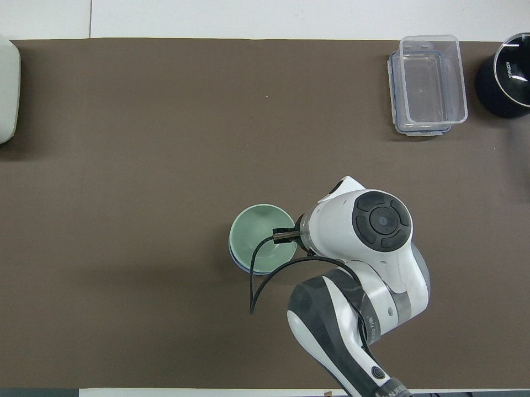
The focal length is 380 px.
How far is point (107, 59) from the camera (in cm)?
89.4
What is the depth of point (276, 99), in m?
0.885
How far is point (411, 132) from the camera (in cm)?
86.6
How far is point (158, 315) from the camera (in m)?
0.834
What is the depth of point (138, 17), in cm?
91.1
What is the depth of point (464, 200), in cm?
85.2
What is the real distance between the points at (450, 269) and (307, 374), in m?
0.393
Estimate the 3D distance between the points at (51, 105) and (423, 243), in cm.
91.2
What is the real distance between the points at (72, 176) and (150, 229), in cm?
21.7
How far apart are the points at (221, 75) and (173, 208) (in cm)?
33.3
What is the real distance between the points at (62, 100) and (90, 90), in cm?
6.9
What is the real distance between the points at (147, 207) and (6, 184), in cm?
32.6
